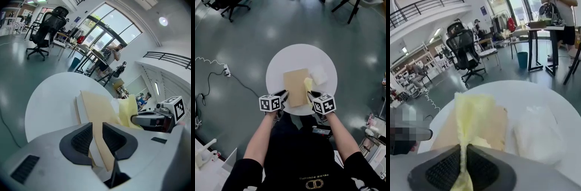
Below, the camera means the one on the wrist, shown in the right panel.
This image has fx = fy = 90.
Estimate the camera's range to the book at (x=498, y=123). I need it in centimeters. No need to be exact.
Somewhere near 18cm.
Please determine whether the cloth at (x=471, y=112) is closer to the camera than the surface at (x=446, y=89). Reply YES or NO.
YES.
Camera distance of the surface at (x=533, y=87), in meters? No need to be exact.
0.30m.
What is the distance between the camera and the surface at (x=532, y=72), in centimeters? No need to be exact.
156cm.
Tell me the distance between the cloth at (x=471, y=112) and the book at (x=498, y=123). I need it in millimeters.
Looks like 97mm.
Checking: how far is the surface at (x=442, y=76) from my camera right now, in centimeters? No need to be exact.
Roughly 314cm.
